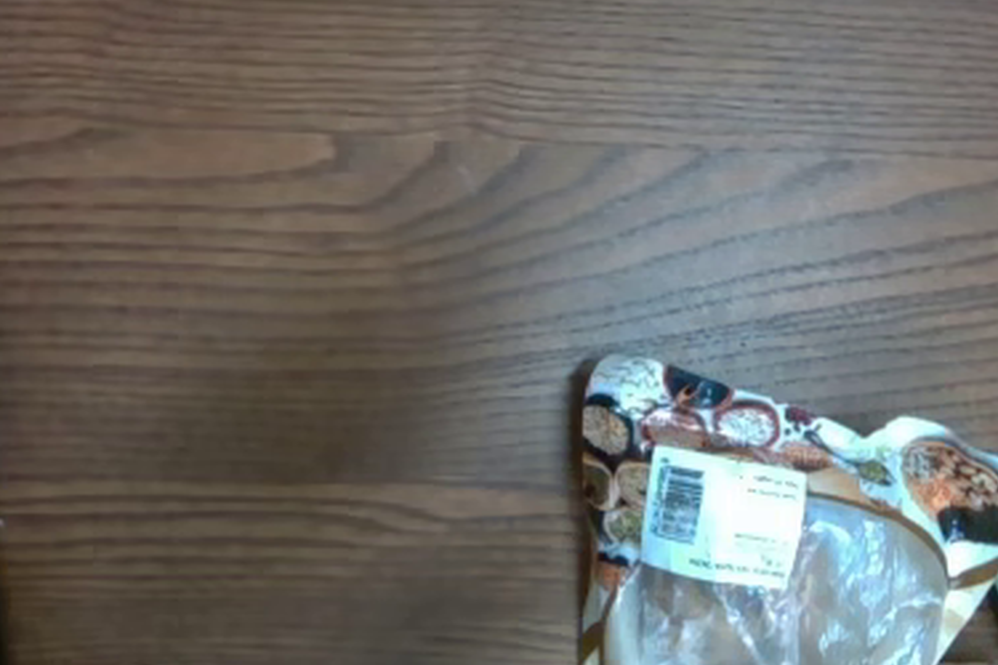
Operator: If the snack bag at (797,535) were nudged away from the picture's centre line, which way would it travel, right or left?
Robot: right
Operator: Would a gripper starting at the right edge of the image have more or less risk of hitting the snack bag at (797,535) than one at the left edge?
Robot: more
